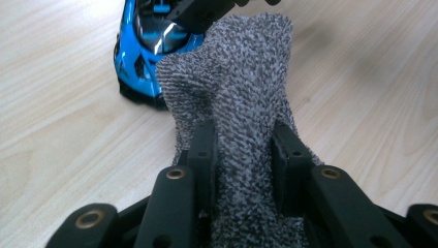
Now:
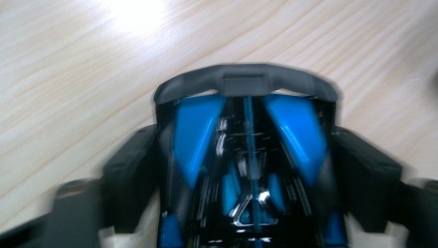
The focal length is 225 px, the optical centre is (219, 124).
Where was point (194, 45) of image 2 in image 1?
out of view
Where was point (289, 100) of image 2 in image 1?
out of view
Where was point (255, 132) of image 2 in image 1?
out of view
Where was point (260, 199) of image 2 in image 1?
out of view
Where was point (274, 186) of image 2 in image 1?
out of view
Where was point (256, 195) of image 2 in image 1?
out of view
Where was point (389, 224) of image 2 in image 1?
on the gripper
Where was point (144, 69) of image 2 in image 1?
out of view
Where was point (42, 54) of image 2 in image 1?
out of view
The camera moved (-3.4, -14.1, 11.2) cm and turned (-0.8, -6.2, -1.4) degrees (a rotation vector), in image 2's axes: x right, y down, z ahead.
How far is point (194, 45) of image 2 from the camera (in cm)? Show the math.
Same point in image 1: out of view, so can't triangulate
Depth by eye ≈ 13.6 cm
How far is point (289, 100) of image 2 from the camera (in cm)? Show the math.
Same point in image 1: out of view, so can't triangulate
Depth by eye ≈ 7.6 cm
